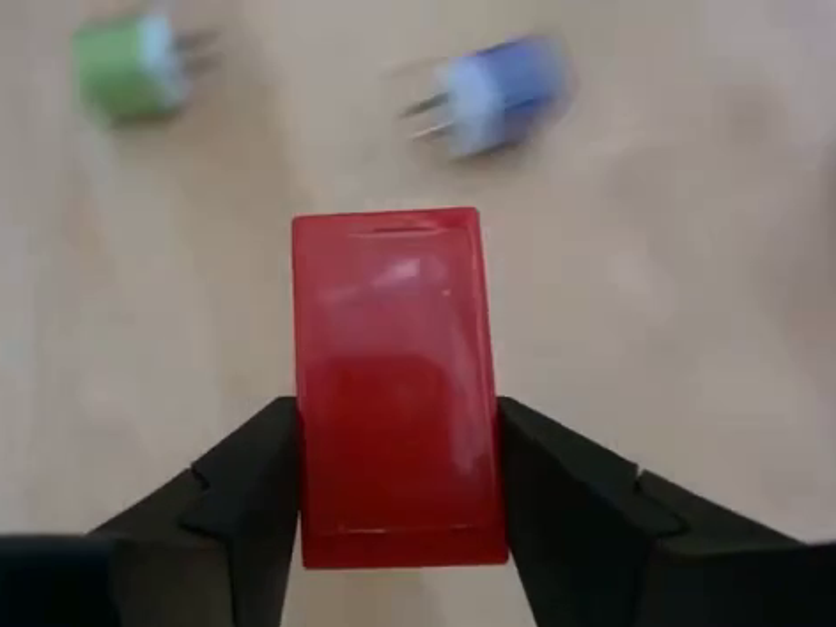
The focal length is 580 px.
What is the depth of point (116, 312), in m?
0.200
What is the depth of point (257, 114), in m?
0.225
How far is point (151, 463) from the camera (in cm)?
18.4
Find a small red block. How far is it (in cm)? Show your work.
Pixel: (399, 390)
Edges: (389, 210), (406, 568)
Span in the image = sqrt((406 - 389)**2 + (568 - 210)**2) = 358 px
Actual span ~ 6.3 cm
Distance from the camera = focal length * actual span / span in the image = 580 * 6.3 / 358 = 10.2 cm
